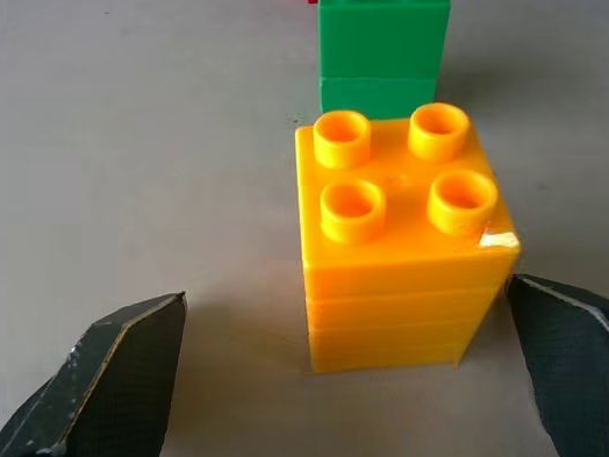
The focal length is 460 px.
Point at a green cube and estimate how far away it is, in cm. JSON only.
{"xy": [370, 37], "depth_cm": 11.0}
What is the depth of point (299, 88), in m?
0.147
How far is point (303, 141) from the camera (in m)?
0.083
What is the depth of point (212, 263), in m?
0.111
